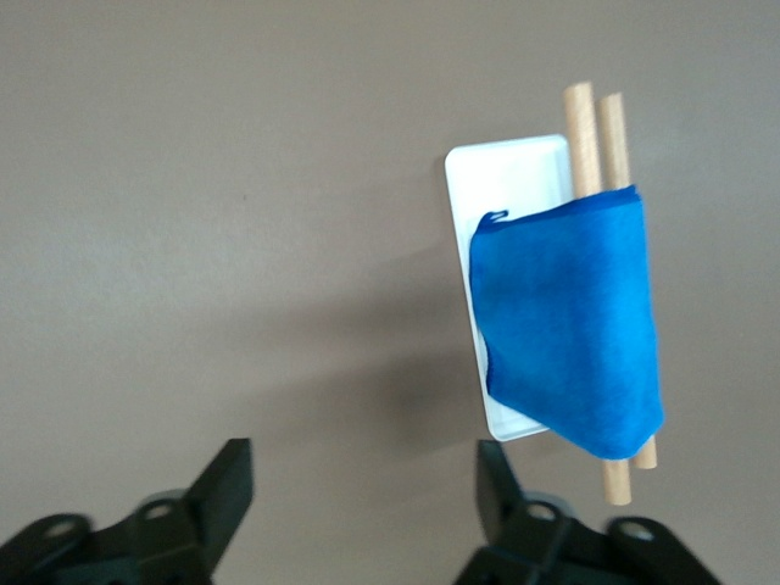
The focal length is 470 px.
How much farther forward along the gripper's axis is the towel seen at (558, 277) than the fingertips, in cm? Around 12.2cm
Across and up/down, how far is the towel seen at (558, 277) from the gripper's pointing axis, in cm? Right 10.8cm and up 6.4cm
